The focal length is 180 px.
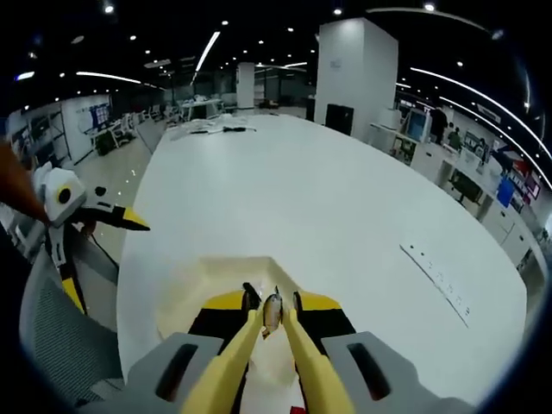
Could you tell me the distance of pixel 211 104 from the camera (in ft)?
14.109

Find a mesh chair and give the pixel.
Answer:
[61,335]

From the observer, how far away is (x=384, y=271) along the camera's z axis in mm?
285

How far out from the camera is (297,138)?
0.927 metres

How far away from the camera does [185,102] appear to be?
175.46 inches

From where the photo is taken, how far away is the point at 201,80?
15.069 ft

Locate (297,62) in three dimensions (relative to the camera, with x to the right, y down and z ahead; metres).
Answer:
(0.844, -5.108, 4.669)

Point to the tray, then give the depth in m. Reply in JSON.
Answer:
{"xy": [194, 285], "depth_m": 0.246}

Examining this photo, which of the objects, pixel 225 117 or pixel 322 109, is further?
pixel 322 109

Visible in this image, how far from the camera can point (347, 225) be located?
0.386m

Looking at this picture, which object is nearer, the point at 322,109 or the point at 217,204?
the point at 217,204

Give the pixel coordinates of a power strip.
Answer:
[436, 280]

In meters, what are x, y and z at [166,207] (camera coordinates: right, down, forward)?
(-0.274, -0.010, 0.414)

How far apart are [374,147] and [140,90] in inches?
273.54

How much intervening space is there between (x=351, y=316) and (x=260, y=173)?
46.8 centimetres

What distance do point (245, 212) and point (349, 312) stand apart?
0.296 m

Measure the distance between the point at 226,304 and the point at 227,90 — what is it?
261.65 inches

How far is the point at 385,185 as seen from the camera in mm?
558

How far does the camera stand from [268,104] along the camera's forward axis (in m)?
5.583

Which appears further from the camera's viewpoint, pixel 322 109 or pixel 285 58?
pixel 285 58
